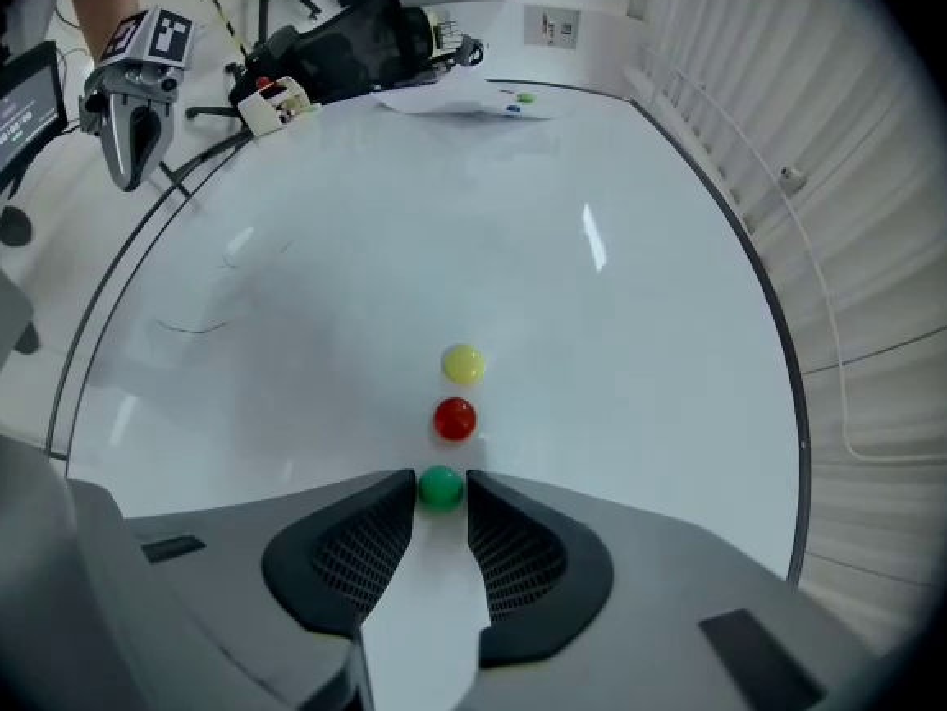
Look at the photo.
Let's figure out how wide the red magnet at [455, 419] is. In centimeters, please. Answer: 2.2 cm.
